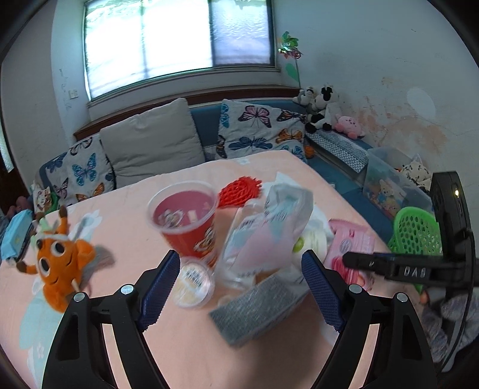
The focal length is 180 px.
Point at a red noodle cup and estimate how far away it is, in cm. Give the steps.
Pixel: (182, 209)
Edges: (181, 257), (183, 181)
Size in the image = √((183 − 181)² + (257 − 181)²) = 76 px
Physical size ≈ 10.1 cm
Depth = focal length × physical size ÷ size in the image = 180 × 10.1 ÷ 76 = 23.9 cm
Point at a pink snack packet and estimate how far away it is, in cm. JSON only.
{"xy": [351, 237], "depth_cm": 18.8}
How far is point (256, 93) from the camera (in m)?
1.34
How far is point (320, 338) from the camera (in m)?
0.17
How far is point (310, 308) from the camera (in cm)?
20.5
